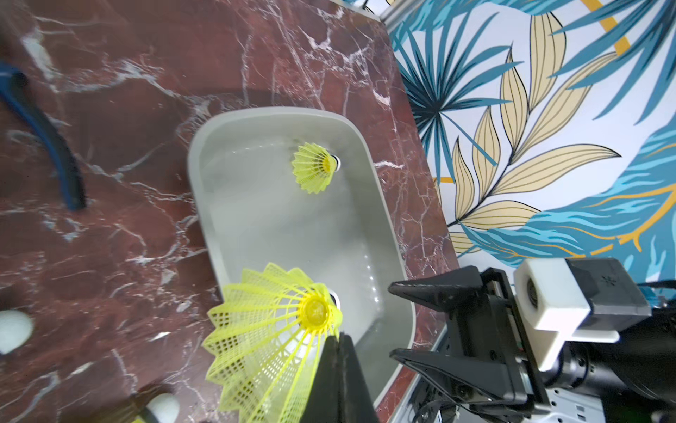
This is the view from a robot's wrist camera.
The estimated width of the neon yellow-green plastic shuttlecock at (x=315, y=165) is 60 millimeters.
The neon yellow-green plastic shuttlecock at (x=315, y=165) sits 343 millimeters from the camera.
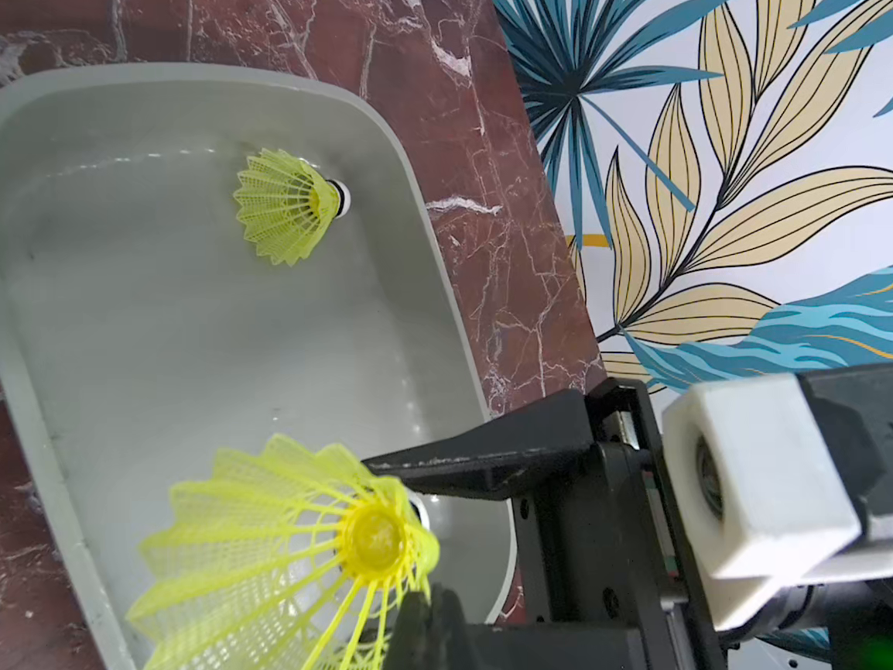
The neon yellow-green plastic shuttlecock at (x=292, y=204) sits 333 millimeters from the camera.
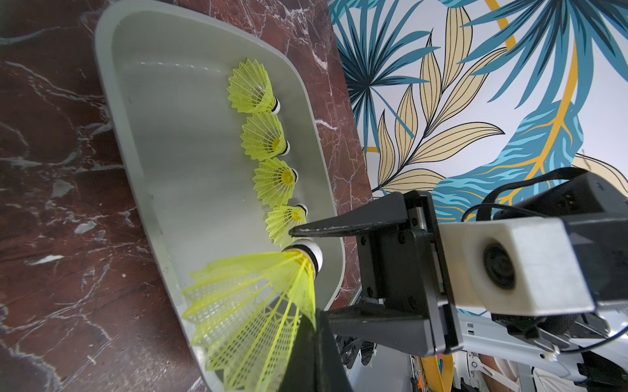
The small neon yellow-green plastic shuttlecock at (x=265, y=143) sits 317 millimeters from the camera.
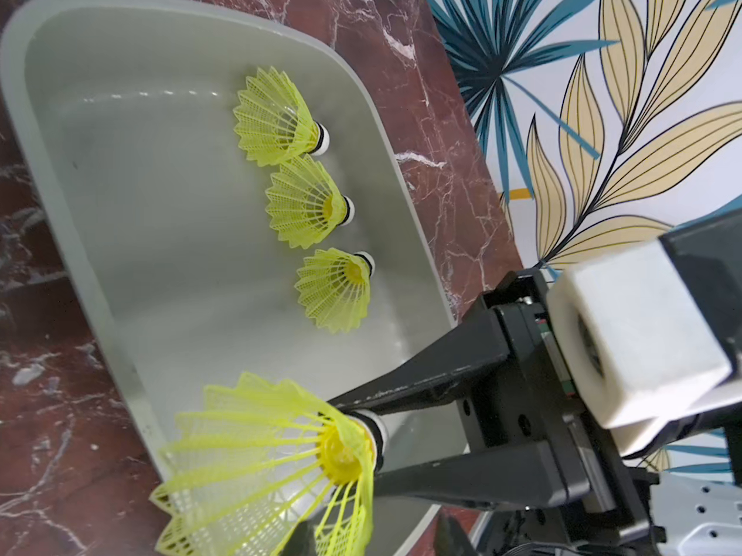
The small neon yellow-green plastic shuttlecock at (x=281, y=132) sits 321 millimeters from the camera.
